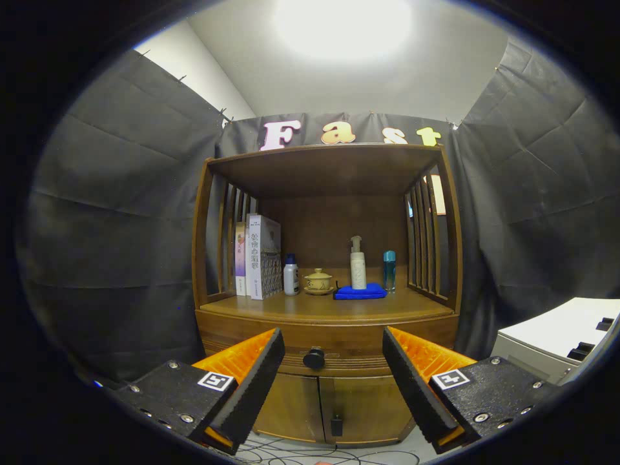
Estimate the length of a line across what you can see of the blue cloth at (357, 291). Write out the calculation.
Real span ≈ 12.8 cm
Edge pixels: (335, 293), (384, 290)
Span in the image = √((384 − 335)² + (293 − 290)²) = 49 px
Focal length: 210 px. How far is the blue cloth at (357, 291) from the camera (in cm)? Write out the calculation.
Depth = focal length × real span / span in the image = 210 × 12.8 / 49 = 54.9 cm
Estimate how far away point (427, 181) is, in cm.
47.9
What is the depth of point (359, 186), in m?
0.626
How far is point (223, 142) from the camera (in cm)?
121.0
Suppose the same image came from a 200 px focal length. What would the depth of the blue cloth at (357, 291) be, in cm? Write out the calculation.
Depth = focal length × real span / span in the image = 200 × 12.8 / 49 = 52.2 cm
